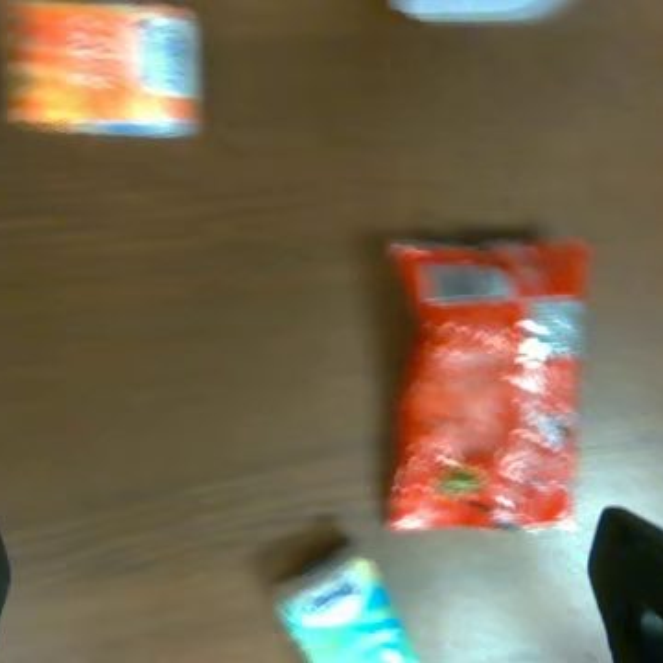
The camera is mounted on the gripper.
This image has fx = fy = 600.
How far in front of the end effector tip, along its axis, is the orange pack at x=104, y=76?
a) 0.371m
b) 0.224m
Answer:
b
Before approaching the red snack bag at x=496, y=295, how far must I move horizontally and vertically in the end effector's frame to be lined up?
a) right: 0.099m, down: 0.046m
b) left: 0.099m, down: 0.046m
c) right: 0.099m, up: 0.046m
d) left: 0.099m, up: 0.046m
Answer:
a
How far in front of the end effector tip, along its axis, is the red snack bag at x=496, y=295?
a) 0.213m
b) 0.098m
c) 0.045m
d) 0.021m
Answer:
a
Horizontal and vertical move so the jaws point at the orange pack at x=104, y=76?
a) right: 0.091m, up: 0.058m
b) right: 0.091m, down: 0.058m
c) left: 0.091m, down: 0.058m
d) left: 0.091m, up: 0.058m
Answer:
d
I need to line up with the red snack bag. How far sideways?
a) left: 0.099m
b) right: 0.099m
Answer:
b
